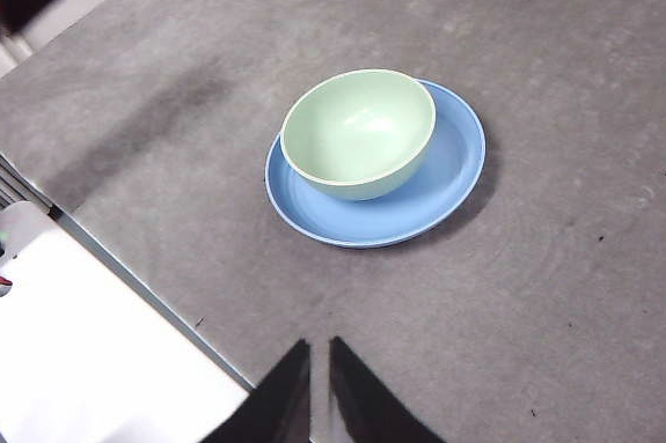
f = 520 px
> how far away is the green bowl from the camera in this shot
Around 0.502 meters.
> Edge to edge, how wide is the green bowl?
Around 0.132 meters.
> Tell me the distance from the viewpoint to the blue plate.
Around 0.448 meters.
